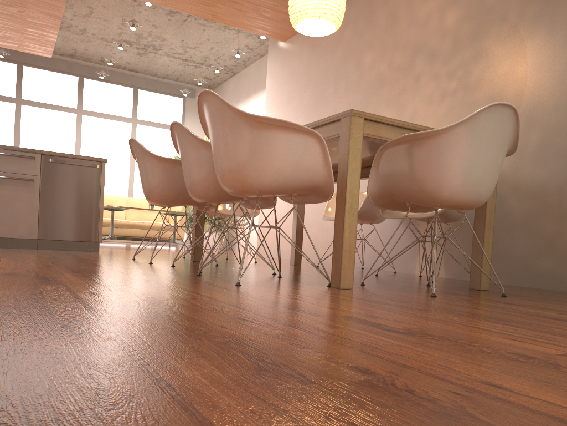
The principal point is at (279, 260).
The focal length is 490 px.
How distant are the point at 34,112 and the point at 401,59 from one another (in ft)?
23.6

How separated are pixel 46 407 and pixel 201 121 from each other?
2079 mm

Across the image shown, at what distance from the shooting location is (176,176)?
3355 mm

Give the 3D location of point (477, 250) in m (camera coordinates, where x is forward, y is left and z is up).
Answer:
(2.71, -1.09, 0.06)

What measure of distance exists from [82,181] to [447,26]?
347 centimetres

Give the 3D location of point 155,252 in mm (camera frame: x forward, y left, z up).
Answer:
(5755, 1461, 99)

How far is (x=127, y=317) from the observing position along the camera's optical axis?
1.13 meters

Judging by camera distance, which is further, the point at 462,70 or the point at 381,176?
the point at 462,70

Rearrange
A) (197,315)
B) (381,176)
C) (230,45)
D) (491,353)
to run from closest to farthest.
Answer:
(491,353) → (197,315) → (381,176) → (230,45)

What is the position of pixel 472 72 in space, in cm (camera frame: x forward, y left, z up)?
(373, -147, 143)

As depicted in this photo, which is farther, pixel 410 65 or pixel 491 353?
pixel 410 65

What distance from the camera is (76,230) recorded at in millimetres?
4591

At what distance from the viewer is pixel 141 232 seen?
26.6 ft

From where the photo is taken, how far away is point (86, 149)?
9.35 metres

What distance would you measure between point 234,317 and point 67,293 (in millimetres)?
587

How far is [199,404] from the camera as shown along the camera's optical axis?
56 centimetres

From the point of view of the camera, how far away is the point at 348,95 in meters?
5.09

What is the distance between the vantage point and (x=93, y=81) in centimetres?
934

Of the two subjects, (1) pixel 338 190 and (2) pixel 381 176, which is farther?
(2) pixel 381 176

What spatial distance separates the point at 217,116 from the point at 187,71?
802 cm

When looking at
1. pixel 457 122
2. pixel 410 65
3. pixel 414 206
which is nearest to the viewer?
pixel 457 122

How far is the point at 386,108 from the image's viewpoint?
4.57 meters

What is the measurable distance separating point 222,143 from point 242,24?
433cm
